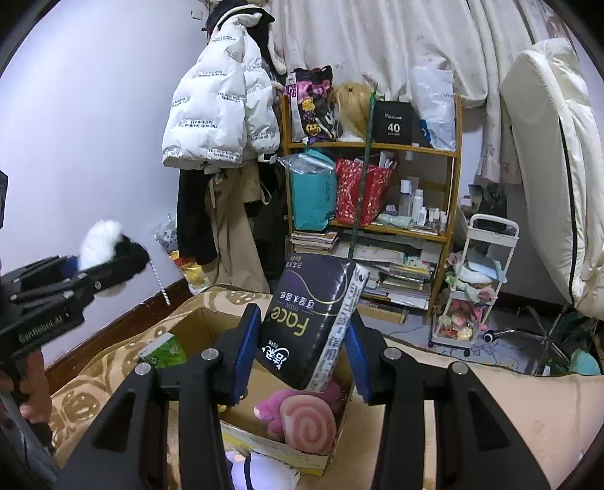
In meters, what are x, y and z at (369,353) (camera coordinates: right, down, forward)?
(0.026, 0.040, 0.081)

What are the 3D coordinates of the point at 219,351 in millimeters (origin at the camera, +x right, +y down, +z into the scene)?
(-31, 38, 79)

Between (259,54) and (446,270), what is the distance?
1171mm

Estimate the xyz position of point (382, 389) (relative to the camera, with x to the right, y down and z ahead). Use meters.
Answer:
(0.027, 0.046, 0.064)

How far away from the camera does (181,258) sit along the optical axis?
1.022 meters

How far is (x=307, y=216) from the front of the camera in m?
0.947

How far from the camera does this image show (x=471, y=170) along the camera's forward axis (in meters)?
0.807

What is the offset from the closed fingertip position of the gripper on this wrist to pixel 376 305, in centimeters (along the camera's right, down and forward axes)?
(35.3, 22.1, 90.5)

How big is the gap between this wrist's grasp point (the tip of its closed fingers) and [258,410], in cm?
22.0

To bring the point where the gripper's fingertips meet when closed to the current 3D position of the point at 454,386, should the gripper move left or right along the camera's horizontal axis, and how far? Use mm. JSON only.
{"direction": "right", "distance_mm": 51}

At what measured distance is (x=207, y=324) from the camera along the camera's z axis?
0.336 meters

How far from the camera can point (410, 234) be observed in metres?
0.822

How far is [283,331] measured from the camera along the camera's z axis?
107 millimetres

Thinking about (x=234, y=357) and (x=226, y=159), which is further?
(x=226, y=159)

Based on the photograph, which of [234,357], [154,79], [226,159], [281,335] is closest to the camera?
[234,357]

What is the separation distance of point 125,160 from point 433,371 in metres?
1.243

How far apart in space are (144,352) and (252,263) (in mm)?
894

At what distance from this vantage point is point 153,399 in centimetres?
5.4

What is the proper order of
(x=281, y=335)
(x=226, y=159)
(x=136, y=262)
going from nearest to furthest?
(x=281, y=335) → (x=136, y=262) → (x=226, y=159)

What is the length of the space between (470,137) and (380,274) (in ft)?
2.579

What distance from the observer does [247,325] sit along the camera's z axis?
100 millimetres

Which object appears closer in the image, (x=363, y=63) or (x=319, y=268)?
(x=319, y=268)

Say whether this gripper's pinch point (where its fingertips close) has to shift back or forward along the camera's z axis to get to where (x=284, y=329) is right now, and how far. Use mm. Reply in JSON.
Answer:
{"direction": "back", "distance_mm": 22}

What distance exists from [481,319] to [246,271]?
4.032ft

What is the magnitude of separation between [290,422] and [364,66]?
3.987ft

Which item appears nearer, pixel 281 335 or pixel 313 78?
pixel 281 335

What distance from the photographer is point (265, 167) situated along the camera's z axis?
1063mm
